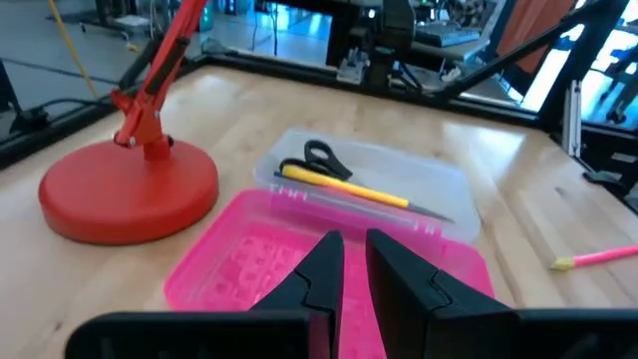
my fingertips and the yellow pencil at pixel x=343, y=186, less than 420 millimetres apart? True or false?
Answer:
True
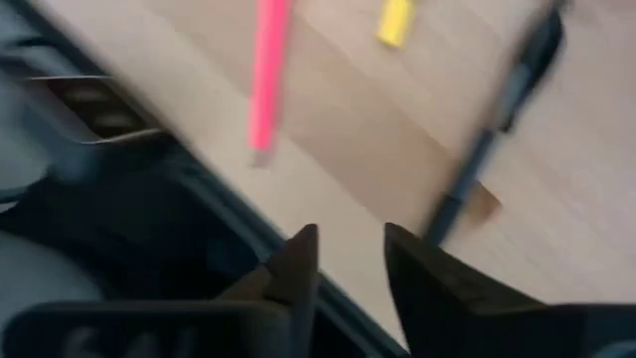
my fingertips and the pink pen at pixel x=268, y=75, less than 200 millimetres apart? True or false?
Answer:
True
